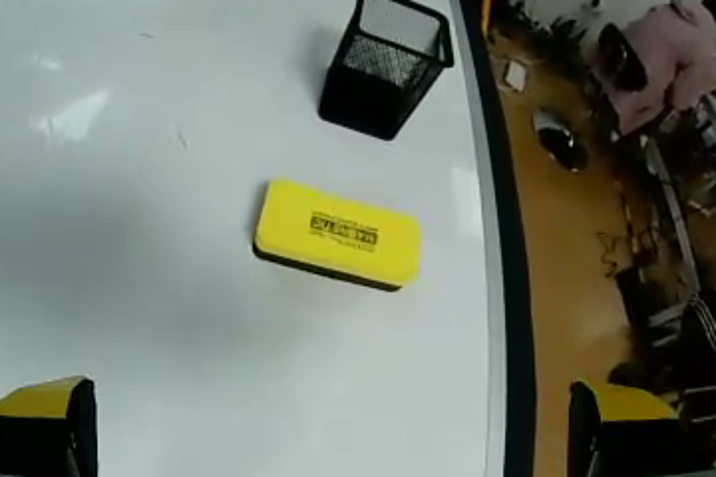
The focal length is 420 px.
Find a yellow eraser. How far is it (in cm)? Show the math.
Pixel: (315, 231)
Opposite edges: (261, 215), (418, 259)
Size in pixels = √((418 - 261)² + (259 - 215)²) = 163 px
Physical size ≈ 10.9 cm
Depth = focal length × physical size / size in pixels = 420 × 10.9 / 163 = 28.1 cm
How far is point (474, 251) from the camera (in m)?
0.331
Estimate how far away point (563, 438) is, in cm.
109.7
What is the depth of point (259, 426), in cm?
22.1
